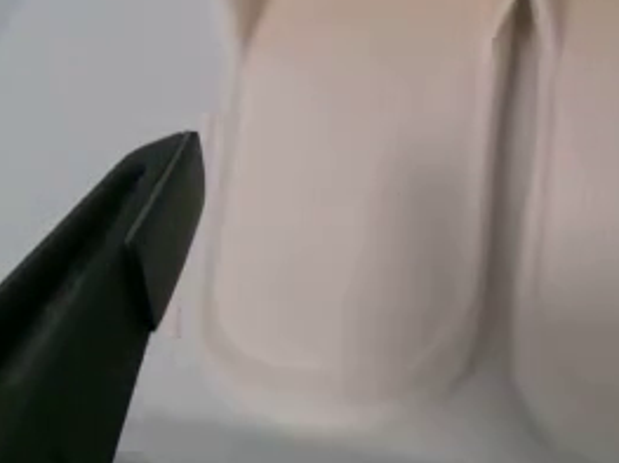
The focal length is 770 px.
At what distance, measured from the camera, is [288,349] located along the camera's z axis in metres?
0.22

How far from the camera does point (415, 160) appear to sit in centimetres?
23.4

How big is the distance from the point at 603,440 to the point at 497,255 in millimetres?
59

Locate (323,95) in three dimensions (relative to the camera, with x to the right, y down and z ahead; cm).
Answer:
(0.5, -4.4, 25.1)

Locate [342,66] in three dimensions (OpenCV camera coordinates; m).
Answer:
(0.011, -0.054, 0.253)

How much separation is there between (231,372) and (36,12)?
6.44 inches

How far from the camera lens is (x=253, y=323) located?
0.730 ft

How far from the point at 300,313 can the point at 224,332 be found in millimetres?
21

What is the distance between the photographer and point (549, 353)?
7.84 inches

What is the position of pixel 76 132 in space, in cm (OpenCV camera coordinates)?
(-7.5, -3.3, 26.7)

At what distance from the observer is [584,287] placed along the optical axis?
0.20 metres

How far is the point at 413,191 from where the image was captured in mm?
230

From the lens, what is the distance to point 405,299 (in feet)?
0.71

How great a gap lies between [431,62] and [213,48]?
78 millimetres

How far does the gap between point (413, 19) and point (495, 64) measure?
0.03 metres

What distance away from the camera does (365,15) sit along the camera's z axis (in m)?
0.26

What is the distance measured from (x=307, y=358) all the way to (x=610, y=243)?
0.09 meters

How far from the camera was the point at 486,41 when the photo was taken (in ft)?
0.78
